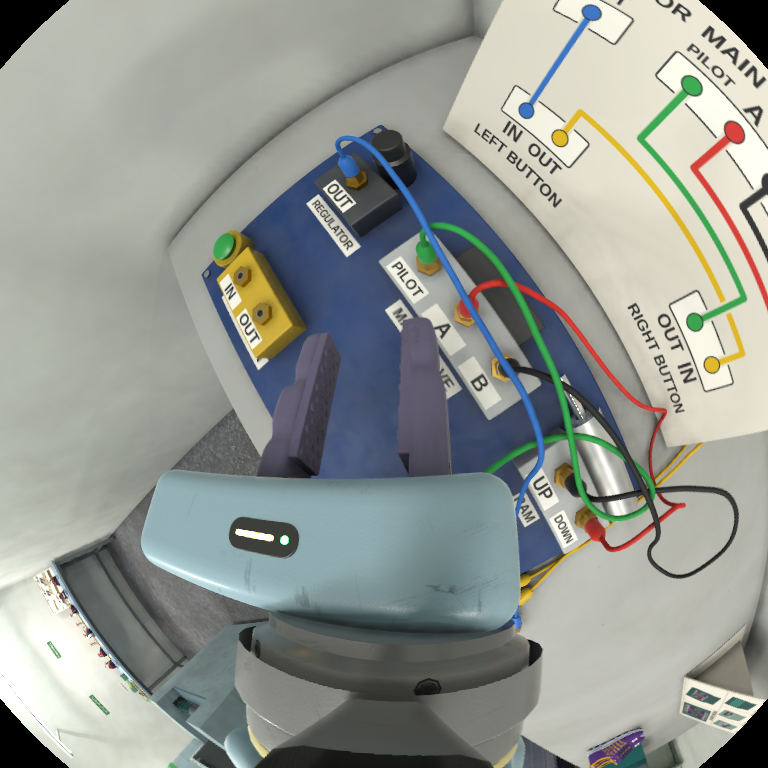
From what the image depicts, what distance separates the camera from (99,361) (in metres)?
0.43

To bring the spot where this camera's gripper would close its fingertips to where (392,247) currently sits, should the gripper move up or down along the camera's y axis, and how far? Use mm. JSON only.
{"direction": "up", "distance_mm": 108}

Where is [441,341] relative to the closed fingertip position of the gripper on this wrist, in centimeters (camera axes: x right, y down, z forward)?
(3.6, -1.3, 10.9)

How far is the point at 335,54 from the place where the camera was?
211 mm

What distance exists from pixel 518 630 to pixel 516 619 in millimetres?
27

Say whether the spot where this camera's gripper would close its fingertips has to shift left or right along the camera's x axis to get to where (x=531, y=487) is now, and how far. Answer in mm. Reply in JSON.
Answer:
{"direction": "right", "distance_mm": 113}

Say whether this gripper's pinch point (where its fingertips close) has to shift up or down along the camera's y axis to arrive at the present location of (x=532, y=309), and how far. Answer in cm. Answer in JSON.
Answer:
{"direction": "up", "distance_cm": 4.0}

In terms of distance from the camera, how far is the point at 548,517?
212 mm

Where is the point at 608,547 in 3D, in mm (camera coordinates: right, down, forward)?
(160, 117, 148)

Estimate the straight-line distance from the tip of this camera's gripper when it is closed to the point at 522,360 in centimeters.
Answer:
13.7

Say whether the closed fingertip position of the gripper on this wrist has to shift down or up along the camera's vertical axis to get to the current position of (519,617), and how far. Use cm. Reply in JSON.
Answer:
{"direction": "down", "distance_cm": 28.5}

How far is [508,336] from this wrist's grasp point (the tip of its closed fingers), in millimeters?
132

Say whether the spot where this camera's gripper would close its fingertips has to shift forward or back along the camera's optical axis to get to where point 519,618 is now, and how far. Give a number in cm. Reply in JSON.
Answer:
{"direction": "forward", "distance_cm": 12.4}

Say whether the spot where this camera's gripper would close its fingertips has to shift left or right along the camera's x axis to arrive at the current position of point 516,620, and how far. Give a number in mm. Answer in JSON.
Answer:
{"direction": "right", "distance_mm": 142}

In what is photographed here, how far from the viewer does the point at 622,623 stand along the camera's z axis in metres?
0.22

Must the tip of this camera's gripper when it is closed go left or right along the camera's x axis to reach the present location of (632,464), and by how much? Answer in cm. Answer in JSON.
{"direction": "right", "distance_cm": 13.1}

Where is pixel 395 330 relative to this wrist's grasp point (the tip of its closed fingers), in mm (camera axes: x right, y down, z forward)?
(2, -28, 147)

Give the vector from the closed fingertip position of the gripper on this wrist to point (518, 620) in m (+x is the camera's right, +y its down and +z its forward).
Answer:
(0.144, 0.288, 0.123)
